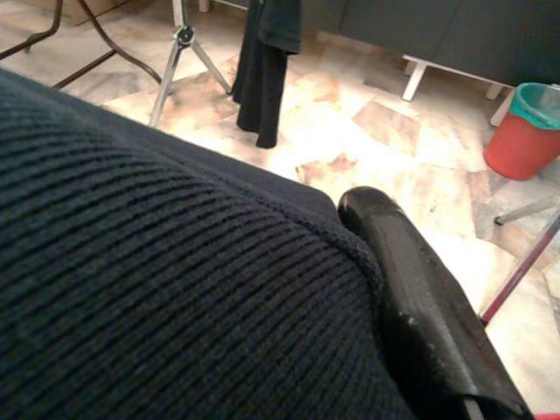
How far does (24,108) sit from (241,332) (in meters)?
0.06

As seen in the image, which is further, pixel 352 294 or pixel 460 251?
pixel 460 251

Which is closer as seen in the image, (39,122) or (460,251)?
(39,122)

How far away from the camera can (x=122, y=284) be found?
60 mm

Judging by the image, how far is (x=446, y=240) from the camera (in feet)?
3.42

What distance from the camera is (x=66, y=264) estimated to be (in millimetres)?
56

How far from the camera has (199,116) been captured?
1.27 meters

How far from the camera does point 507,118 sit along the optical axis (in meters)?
1.20

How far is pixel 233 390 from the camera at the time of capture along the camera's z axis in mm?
62

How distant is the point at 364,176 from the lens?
3.851 ft

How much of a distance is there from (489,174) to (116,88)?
1405 millimetres

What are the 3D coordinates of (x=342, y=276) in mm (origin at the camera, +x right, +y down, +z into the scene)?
(10, 12, 61)

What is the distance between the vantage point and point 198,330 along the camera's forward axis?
0.209ft

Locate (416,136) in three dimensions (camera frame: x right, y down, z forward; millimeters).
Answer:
(518, -271, 1359)

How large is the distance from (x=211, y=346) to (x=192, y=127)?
124.3 centimetres

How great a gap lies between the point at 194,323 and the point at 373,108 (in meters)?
1.50

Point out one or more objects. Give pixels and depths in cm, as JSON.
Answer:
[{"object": "knit fabric", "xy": [157, 263], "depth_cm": 6.4}]
